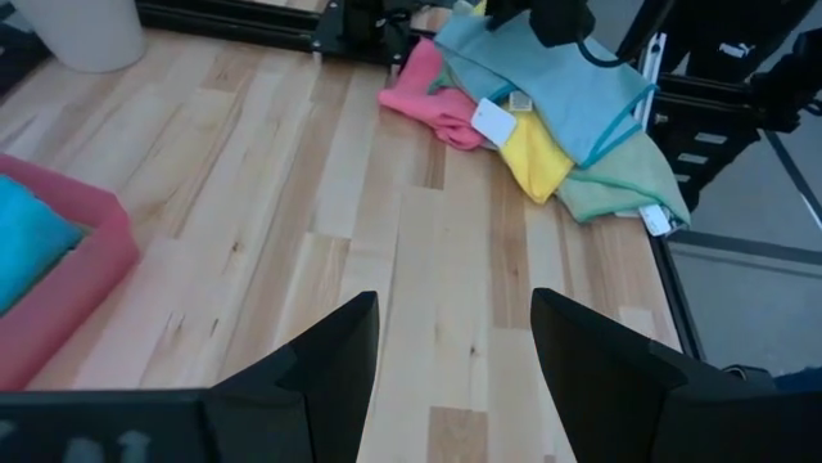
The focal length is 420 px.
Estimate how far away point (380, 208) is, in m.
0.430
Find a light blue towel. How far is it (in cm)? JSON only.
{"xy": [586, 95], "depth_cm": 48.1}
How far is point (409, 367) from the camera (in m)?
0.339
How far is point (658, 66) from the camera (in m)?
0.516
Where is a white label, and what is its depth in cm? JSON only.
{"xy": [492, 121], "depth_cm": 46.5}
